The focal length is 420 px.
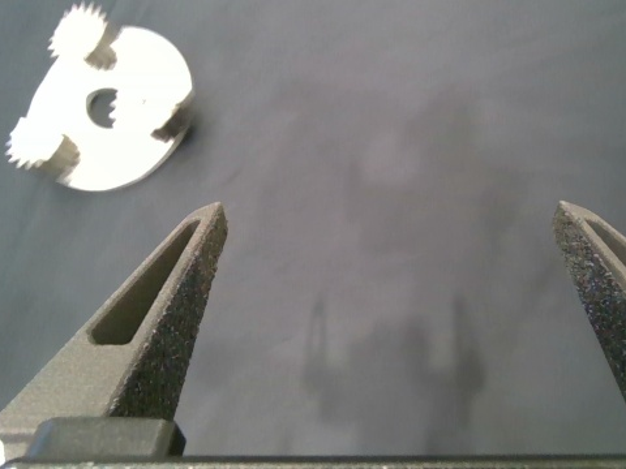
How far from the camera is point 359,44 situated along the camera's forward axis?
1.185ft

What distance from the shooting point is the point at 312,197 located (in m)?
0.34

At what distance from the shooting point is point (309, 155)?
350mm

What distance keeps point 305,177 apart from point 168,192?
0.12 m

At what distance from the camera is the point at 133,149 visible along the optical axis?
36.9cm

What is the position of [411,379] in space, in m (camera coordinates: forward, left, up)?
(0.306, -0.073, -0.107)

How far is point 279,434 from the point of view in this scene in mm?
314

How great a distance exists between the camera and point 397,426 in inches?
11.89

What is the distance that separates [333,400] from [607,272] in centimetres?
25.4

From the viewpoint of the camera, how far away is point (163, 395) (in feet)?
0.29

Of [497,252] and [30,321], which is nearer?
[497,252]

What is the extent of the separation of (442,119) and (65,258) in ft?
1.09

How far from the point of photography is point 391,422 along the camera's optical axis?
303 millimetres

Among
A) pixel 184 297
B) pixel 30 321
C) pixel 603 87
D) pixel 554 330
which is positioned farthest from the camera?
pixel 30 321

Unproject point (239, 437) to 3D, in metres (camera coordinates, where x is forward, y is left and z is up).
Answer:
(0.319, 0.054, -0.151)

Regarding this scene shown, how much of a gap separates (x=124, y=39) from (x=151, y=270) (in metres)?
0.37

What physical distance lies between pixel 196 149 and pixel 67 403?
0.32 metres

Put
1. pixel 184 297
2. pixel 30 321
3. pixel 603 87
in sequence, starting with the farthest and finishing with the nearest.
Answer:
1. pixel 30 321
2. pixel 603 87
3. pixel 184 297

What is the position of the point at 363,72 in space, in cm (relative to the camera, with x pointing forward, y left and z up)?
(35.6, -4.3, 13.7)

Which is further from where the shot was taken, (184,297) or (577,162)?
(577,162)

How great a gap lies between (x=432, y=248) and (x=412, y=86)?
0.14m

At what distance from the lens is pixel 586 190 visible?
1.013 ft

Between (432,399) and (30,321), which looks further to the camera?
(30,321)
